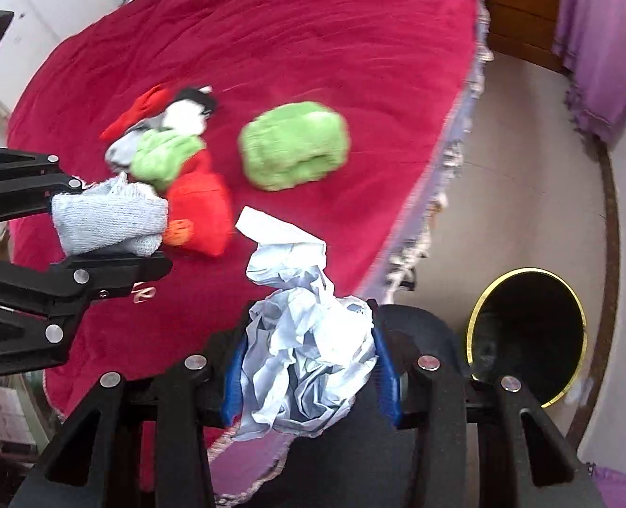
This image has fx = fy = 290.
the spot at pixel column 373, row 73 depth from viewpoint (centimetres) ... 28.9
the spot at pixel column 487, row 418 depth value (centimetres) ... 6.3
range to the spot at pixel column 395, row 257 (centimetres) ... 24.6
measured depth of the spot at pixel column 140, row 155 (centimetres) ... 26.3
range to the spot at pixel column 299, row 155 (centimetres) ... 21.2
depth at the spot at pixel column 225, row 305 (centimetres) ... 21.1
